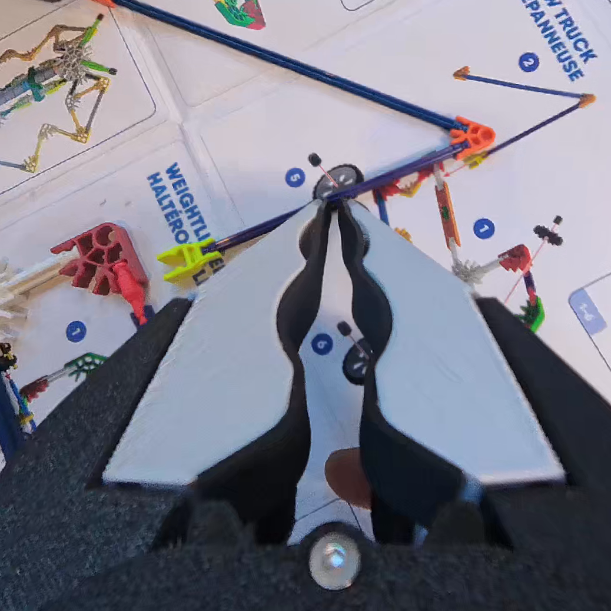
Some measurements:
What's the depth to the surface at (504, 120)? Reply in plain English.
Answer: The depth is 14.8 cm.
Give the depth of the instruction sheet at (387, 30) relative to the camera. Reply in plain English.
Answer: It's roughly 15.3 cm from the lens.
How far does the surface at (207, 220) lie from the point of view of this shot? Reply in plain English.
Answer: Roughly 16.2 cm from the viewpoint.
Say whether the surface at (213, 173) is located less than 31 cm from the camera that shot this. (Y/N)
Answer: Y
